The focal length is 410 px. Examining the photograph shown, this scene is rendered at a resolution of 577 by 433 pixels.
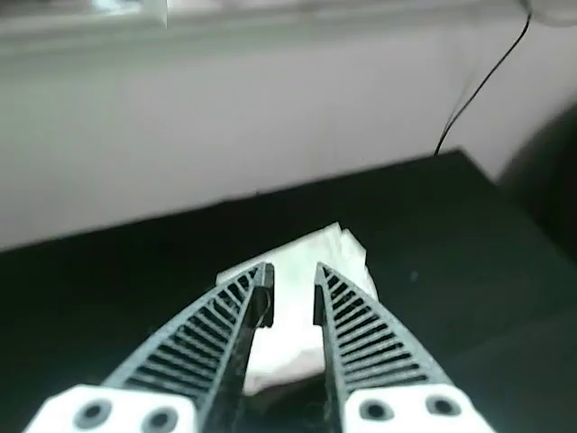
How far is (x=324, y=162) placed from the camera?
1.979 feet

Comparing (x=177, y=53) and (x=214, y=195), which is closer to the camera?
(x=177, y=53)

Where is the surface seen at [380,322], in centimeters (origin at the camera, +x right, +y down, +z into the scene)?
(2.4, 2.8, 10.3)

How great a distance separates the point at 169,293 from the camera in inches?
19.42

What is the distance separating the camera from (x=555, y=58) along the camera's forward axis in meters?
0.583

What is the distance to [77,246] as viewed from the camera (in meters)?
0.549

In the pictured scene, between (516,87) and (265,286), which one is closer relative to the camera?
(265,286)

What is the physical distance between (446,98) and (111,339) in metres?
0.532

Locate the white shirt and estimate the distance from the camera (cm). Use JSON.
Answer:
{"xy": [290, 346], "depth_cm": 42.1}

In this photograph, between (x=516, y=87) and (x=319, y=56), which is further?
(x=516, y=87)

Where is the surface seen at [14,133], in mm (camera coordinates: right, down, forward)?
(-291, -84, 444)

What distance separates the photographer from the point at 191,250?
54.1cm

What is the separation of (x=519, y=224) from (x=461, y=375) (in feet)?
0.830

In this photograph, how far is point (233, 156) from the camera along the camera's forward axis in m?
0.548

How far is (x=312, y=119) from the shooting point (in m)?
0.541

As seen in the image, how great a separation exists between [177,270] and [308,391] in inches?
8.66

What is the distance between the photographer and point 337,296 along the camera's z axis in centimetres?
11.7
